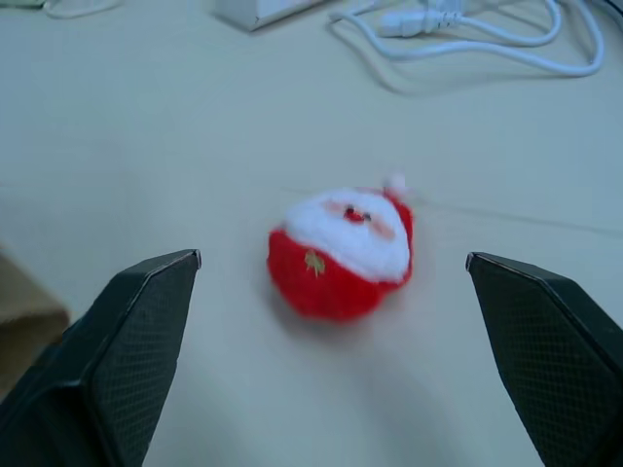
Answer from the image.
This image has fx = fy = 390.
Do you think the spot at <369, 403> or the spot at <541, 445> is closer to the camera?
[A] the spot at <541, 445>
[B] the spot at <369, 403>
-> [A]
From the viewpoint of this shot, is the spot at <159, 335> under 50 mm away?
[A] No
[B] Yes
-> [A]
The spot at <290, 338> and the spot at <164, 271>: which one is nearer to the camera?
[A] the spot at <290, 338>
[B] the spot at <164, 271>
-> [B]
